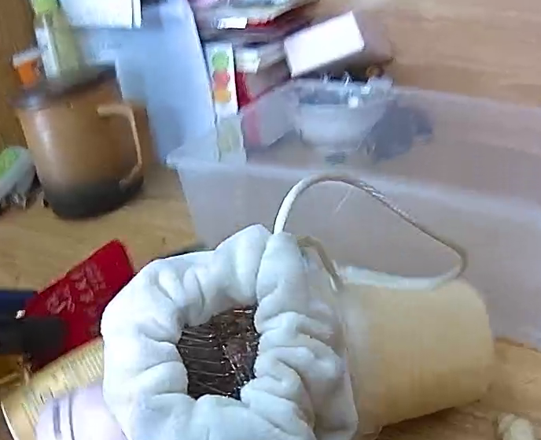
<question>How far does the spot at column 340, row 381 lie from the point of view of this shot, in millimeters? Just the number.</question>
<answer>89</answer>
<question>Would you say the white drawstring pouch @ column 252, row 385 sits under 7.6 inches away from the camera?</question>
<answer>Yes</answer>
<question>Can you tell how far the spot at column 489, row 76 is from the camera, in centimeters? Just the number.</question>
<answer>40.1</answer>
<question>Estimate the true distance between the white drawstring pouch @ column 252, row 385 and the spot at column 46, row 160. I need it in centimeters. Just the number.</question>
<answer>33.6</answer>
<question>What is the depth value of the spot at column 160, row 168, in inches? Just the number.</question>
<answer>17.9</answer>
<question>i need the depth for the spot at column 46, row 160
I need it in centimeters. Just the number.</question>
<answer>36.0</answer>
